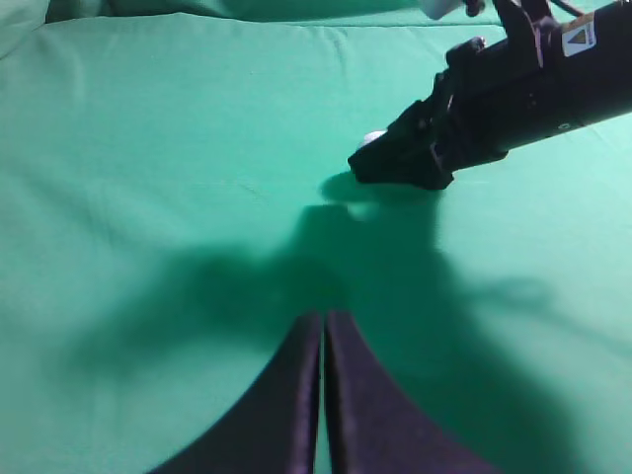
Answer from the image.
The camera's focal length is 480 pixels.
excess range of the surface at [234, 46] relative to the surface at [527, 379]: 11.1 inches.
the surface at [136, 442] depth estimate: 9.8 inches.
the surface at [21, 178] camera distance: 15.4 inches.
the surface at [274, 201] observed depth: 14.6 inches.
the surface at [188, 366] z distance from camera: 11.0 inches.
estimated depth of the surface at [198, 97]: 18.8 inches.
